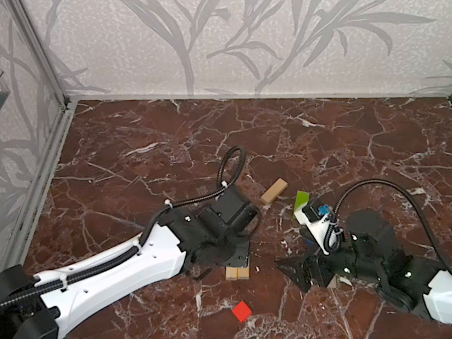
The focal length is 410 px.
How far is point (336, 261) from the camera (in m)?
0.717
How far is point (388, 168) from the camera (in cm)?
108.6
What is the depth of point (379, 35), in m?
1.133
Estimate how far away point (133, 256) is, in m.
0.511
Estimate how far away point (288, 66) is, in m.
1.205
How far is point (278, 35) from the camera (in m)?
1.125
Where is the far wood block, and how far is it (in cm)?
(275, 188), 102.7 cm
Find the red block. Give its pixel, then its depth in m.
(242, 311), 0.847 m
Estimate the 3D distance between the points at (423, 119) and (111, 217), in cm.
89.5
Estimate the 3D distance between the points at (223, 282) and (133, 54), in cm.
66.4
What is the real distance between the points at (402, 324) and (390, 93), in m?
0.693
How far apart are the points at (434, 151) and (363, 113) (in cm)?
21.6
